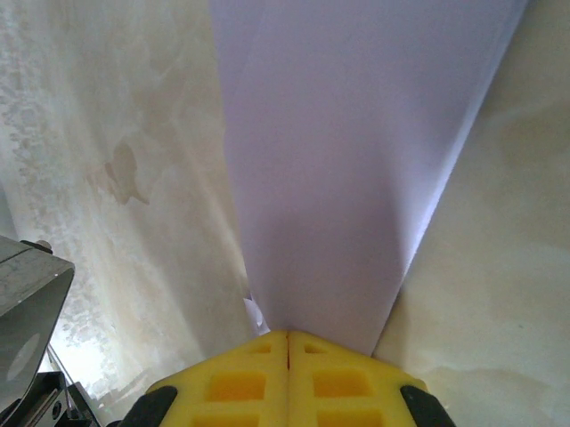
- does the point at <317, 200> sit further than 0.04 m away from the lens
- yep
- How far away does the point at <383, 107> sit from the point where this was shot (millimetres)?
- I'd estimate 60 mm.
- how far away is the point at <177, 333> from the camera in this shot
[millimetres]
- The point at <177, 333> sits about 154 mm away.
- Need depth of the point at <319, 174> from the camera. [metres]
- I'd estimate 0.073 m.
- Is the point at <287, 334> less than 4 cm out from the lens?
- nope
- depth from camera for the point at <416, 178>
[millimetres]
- The camera is 59 mm from the point at <416, 178>.
